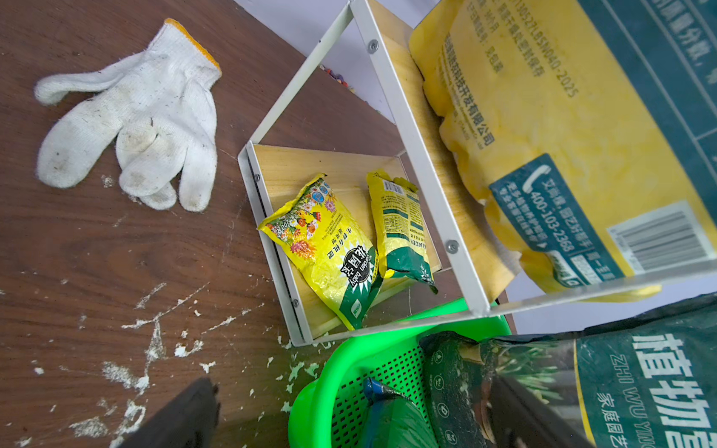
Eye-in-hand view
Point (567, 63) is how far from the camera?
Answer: Somewhere near 12.8 centimeters.
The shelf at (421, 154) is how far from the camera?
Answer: Somewhere near 16.9 centimeters.
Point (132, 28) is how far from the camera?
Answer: Somewhere near 28.6 centimeters.
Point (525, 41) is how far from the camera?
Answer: Somewhere near 13.7 centimeters.
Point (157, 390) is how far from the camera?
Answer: Somewhere near 20.3 centimeters.
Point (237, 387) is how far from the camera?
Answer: Somewhere near 24.0 centimeters.
